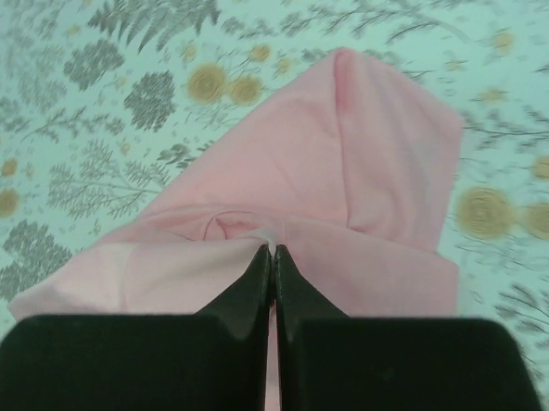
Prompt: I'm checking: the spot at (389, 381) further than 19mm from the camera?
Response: yes

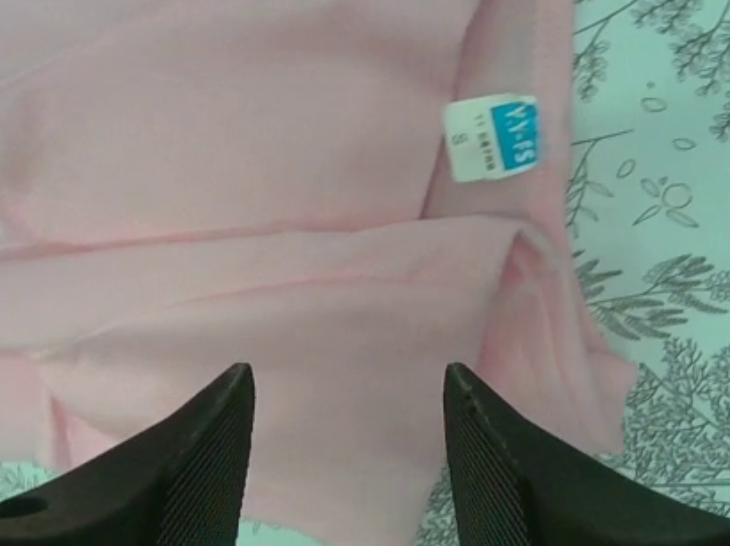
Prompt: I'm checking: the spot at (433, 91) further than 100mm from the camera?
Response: yes

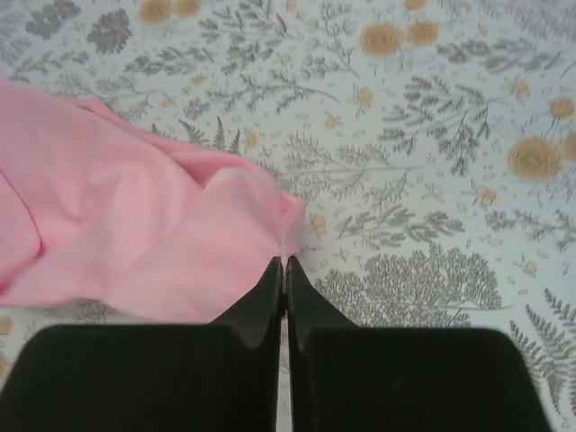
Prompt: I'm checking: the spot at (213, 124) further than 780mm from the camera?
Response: no

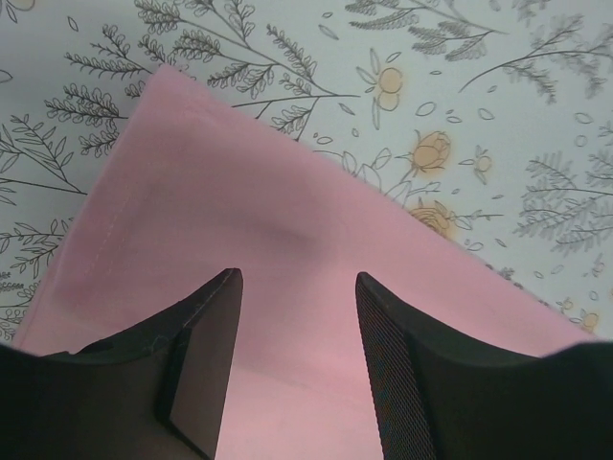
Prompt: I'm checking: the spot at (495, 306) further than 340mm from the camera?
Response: no

